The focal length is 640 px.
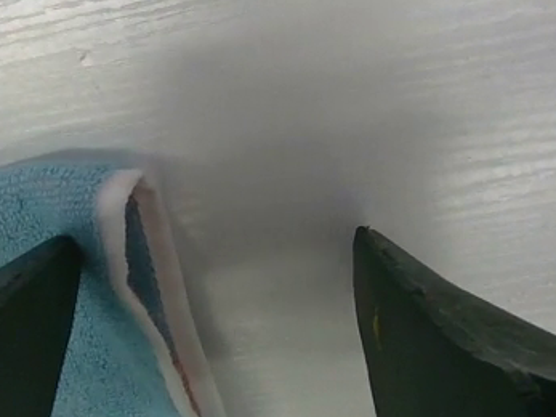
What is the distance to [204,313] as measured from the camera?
0.532 feet

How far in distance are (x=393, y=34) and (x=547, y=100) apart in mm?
36

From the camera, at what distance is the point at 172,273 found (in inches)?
6.18

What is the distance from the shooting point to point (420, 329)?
97mm

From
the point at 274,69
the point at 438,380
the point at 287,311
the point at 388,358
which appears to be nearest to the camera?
the point at 438,380

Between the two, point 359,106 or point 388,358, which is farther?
point 359,106

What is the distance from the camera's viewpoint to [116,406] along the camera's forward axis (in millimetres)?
172

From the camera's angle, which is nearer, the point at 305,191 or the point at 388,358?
the point at 388,358

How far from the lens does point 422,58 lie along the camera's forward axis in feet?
0.447

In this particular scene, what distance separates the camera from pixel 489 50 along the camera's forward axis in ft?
0.444

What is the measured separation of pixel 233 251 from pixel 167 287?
0.019 metres

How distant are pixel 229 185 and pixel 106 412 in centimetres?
7.4

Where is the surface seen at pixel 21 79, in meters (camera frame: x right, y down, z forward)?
(-0.060, -0.030, 0.142)

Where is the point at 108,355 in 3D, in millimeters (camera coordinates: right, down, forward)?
(-44, 38, 164)

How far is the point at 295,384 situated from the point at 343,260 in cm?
3.7

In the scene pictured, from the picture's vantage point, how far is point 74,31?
0.450 ft

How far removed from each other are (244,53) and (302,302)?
6.3 centimetres

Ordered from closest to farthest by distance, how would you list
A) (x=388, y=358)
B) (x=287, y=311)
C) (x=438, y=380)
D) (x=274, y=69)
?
(x=438, y=380), (x=388, y=358), (x=274, y=69), (x=287, y=311)

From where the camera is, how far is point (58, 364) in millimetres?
129

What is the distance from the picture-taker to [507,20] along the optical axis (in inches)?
5.23

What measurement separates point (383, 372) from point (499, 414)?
54mm

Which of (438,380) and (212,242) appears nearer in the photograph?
(438,380)

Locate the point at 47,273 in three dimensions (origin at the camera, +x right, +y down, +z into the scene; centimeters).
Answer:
(-4.4, 1.2, 12.0)
